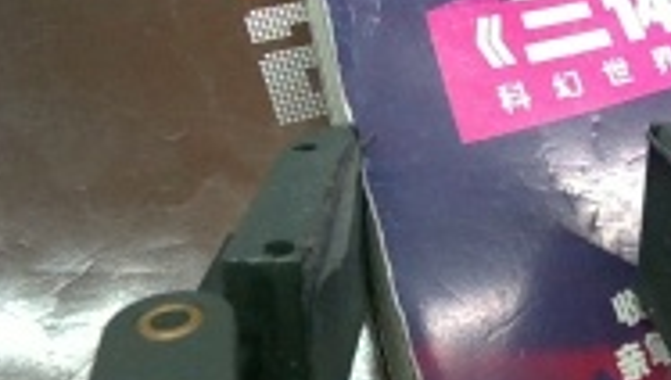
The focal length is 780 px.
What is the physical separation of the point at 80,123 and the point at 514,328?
6.8 centimetres

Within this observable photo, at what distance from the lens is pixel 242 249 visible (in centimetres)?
7.1

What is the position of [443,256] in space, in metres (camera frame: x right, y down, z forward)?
(0.014, 0.009, 0.100)

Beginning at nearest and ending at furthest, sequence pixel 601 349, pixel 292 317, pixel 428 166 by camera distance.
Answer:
pixel 292 317
pixel 601 349
pixel 428 166

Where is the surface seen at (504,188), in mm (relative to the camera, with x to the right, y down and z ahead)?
(25, 0, 113)

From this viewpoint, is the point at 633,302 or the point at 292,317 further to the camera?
the point at 633,302

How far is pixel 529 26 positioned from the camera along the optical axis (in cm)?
12.5

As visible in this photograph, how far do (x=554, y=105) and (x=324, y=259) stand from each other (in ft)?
0.182

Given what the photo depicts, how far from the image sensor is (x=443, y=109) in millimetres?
117

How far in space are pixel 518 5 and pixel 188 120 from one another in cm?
5.7

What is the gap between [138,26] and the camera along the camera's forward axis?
0.126 metres

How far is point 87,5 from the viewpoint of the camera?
0.414 ft

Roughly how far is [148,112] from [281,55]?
0.073ft

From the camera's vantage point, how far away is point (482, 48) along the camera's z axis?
12.3 centimetres

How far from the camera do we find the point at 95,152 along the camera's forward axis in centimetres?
11.6

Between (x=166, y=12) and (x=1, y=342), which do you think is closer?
(x=1, y=342)

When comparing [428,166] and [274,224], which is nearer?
[274,224]

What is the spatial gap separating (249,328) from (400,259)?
0.030m

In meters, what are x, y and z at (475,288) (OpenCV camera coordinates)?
(0.019, 0.013, 0.106)

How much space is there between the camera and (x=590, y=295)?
0.309 feet

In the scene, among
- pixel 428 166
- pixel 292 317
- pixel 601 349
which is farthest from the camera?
pixel 428 166

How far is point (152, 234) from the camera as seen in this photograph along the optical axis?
111mm
